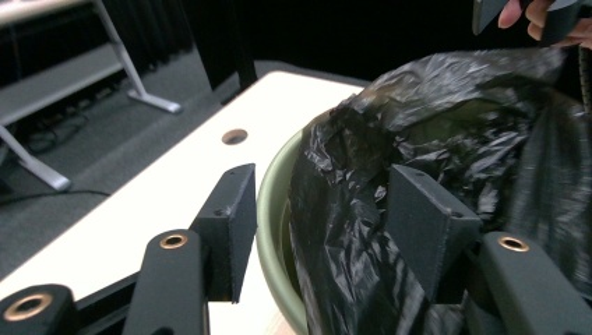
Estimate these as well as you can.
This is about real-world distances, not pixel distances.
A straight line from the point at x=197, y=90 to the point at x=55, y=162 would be 0.93 m long.
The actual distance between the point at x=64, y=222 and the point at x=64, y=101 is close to 1.05 m.
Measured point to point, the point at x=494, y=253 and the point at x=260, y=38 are 1.78 m apart.
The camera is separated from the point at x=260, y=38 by 1.66 m.
